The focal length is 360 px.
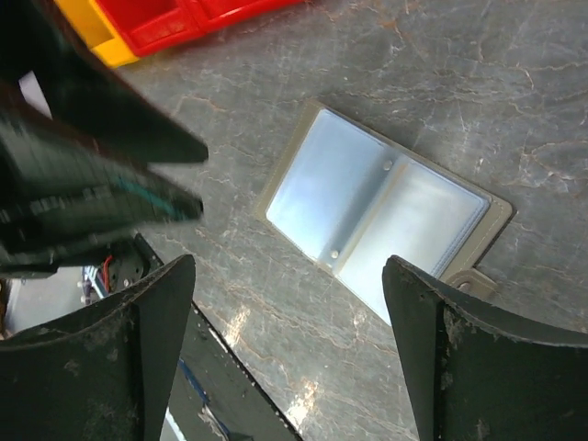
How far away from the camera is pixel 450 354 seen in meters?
0.089

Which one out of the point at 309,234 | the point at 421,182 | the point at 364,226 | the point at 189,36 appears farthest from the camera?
the point at 189,36

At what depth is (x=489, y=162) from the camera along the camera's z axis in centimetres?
20.6

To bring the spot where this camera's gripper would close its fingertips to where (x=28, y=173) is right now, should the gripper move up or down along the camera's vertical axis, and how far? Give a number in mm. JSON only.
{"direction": "up", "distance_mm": 36}

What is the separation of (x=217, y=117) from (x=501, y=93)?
0.248 m

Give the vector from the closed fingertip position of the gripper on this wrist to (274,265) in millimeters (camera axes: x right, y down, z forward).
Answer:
(-13, 19, 155)

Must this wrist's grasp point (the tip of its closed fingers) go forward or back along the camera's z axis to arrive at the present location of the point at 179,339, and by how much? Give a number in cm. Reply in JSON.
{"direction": "back", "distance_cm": 1.9}

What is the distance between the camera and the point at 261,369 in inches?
12.15

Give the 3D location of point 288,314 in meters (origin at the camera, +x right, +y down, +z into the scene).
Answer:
(-0.003, 0.075, 0.292)

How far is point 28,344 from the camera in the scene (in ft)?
0.213

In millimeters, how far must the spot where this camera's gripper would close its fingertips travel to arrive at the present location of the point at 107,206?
82

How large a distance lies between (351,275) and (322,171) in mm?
77

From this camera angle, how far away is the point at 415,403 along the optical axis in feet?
0.377

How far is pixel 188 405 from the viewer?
14.19 inches

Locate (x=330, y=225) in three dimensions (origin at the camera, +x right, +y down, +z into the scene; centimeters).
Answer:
(2.7, 0.3, 25.7)

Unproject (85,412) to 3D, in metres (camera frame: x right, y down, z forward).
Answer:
(-0.042, 0.038, 0.072)

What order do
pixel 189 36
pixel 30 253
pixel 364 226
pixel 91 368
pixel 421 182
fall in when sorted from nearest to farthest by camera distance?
pixel 91 368 → pixel 30 253 → pixel 421 182 → pixel 364 226 → pixel 189 36

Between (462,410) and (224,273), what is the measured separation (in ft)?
0.913

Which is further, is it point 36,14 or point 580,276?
point 580,276

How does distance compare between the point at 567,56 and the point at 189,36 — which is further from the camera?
the point at 189,36

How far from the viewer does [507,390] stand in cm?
6.6

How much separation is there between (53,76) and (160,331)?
14.2 centimetres

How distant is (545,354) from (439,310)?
3.9 cm

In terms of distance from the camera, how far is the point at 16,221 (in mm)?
144

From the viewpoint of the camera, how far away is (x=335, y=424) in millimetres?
262

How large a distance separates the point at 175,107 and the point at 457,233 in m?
0.328

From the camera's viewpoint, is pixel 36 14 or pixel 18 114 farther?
pixel 36 14
